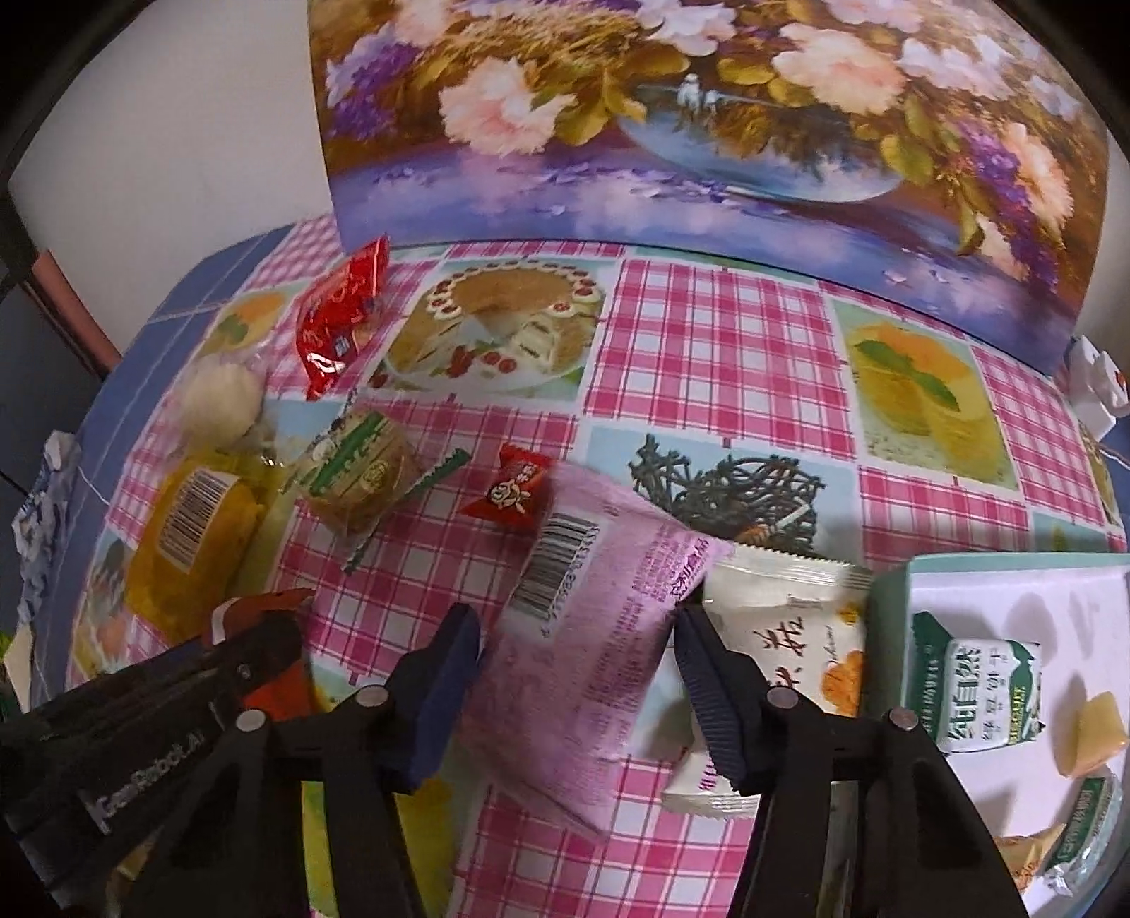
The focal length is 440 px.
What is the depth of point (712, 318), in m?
0.201
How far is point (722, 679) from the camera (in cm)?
8.3
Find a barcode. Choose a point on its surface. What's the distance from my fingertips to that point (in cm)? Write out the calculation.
Where the fingertips would meet: pixel (576, 616), depth ~ 12.9 cm
Barcode: pixel (566, 534), depth ~ 12.3 cm
Forward = object depth - fingertip depth = 12.3 - 12.9 = -0.6 cm
Right of the fingertips ~ -0.3 cm
Down from the fingertips ~ -2.6 cm
Straight-line distance = sqrt(forward**2 + right**2 + down**2) = sqrt((-0.6)**2 + (-0.3)**2 + (-2.6)**2) = 2.7 cm
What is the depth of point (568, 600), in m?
0.111
